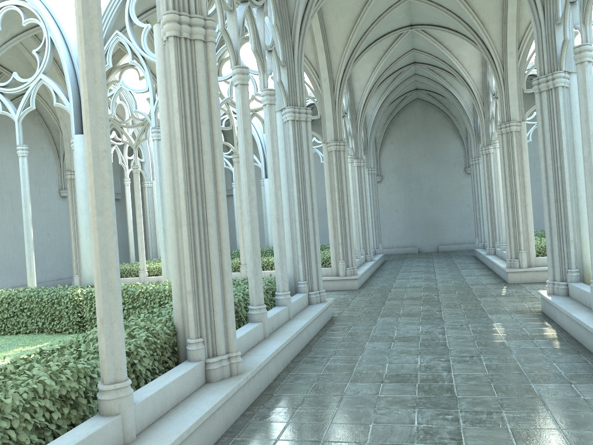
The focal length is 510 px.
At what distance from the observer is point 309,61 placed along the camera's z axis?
14.0 metres

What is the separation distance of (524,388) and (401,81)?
58.7ft

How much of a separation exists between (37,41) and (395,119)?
17163 mm

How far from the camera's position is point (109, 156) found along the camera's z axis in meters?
3.81

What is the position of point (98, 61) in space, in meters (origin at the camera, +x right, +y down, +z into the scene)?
(-1.46, -1.19, 3.78)

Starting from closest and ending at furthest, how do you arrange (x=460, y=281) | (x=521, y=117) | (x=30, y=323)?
(x=30, y=323), (x=521, y=117), (x=460, y=281)

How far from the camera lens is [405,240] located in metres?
26.3

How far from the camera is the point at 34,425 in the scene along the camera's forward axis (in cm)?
356

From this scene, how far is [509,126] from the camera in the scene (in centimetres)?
1301

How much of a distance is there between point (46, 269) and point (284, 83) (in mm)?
15442

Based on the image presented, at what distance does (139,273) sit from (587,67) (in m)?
13.0

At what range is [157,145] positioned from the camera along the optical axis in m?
10.6

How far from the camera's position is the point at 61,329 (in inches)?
391

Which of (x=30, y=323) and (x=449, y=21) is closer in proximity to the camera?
(x=30, y=323)

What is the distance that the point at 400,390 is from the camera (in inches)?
218

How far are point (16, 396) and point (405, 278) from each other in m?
13.2

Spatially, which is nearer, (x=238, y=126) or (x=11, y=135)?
(x=238, y=126)

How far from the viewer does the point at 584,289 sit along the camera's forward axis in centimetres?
769

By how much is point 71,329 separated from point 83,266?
1.44 m

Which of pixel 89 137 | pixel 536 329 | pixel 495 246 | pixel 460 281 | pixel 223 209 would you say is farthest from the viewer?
pixel 495 246

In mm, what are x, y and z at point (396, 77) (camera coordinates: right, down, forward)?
(4016, -5798, 20525)

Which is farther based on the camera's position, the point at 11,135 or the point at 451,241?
the point at 451,241

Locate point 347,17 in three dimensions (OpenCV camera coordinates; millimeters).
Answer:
(1310, -5234, 13130)
